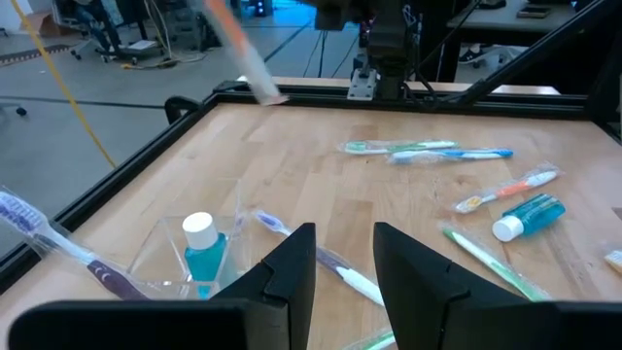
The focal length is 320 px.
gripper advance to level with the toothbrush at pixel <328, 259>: 17.6 centimeters
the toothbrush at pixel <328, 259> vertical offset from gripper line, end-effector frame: 13.0 centimeters down
